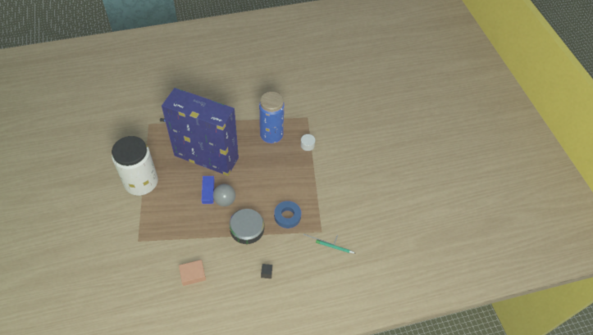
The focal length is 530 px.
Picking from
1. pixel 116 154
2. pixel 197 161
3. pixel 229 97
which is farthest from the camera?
pixel 229 97

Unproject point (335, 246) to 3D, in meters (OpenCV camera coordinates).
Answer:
(0.093, 0.192, 1.273)

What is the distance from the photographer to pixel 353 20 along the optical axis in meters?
1.74

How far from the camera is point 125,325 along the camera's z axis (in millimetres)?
1151

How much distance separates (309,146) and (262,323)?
0.49 m

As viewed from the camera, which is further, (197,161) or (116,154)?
(197,161)

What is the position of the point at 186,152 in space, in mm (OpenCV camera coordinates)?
(-287, -39, 1366)

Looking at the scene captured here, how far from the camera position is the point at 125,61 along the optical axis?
1.60m

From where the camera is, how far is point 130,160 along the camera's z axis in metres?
1.22

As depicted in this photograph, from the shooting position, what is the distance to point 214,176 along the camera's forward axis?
137.6cm

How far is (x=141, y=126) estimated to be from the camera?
4.793ft

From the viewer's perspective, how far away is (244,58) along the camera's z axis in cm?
162.5

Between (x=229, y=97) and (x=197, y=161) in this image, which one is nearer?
(x=197, y=161)

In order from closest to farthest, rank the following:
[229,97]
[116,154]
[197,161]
[116,154], [197,161], [229,97]

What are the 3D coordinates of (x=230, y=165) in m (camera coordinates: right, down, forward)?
(-0.172, -0.006, 1.359)

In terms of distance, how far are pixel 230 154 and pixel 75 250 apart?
0.44 metres

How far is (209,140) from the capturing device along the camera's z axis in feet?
4.18

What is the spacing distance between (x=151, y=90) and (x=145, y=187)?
1.186ft

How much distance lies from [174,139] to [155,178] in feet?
0.36

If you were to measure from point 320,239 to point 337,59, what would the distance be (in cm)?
62.5

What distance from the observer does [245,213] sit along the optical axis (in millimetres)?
1279

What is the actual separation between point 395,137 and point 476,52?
454 mm
